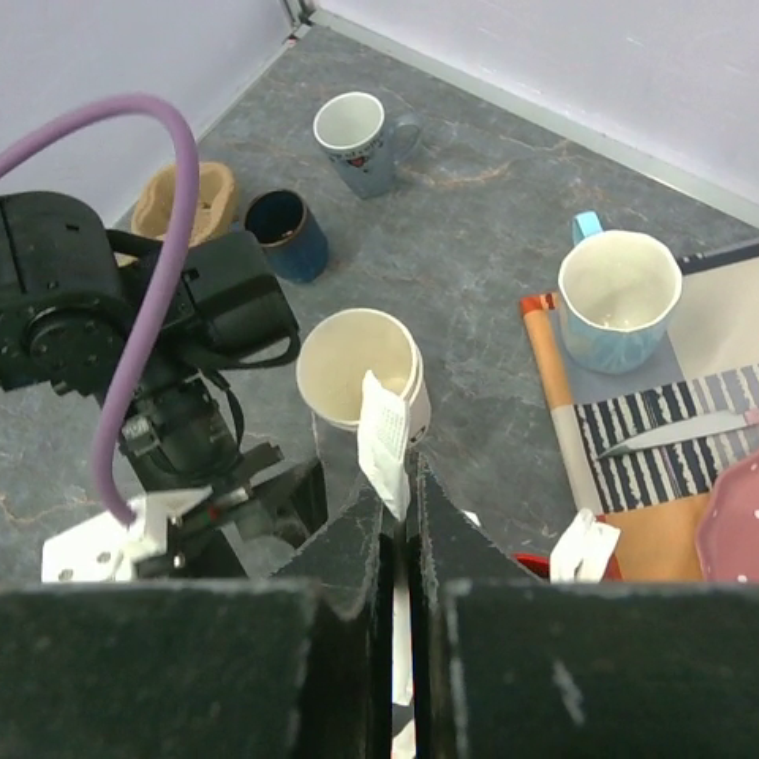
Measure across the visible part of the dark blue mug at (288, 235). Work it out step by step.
Actual size ~ 9.1 cm
Edge pixels: (261, 194), (315, 276)
Size in the image = sqrt((315 - 261)**2 + (276 - 194)**2) = 98 px
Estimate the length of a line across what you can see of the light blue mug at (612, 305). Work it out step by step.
Actual size ~ 11.2 cm
Edge pixels: (594, 370), (634, 232)
Size in the image = sqrt((634 - 594)**2 + (370 - 232)**2) = 144 px
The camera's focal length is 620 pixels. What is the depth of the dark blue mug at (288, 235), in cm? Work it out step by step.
Distance from the camera = focal length * actual size / size in the image = 620 * 9.1 / 98 = 57.6 cm
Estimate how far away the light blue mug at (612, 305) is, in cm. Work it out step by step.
Distance from the camera = focal length * actual size / size in the image = 620 * 11.2 / 144 = 48.2 cm
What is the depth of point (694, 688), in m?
0.031
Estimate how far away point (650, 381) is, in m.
0.516
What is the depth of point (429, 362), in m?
0.568
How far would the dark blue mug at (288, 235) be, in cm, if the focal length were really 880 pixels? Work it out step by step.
Distance from the camera = focal length * actual size / size in the image = 880 * 9.1 / 98 = 81.7 cm
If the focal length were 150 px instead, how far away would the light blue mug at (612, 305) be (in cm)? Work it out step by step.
Distance from the camera = focal length * actual size / size in the image = 150 * 11.2 / 144 = 11.7 cm
